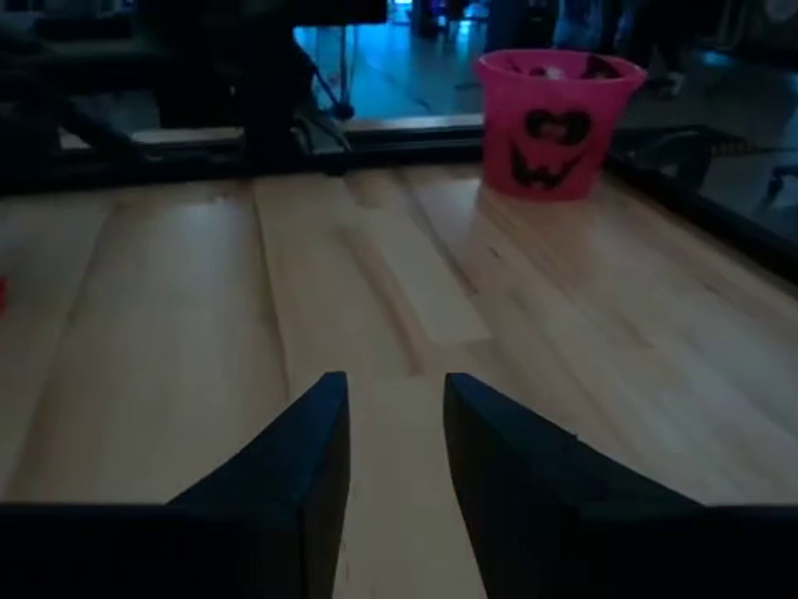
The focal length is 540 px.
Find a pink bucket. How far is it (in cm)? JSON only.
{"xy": [554, 110], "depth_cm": 47.8}
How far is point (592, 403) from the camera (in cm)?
30.0
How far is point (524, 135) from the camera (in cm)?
49.9
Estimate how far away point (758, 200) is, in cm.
254.3
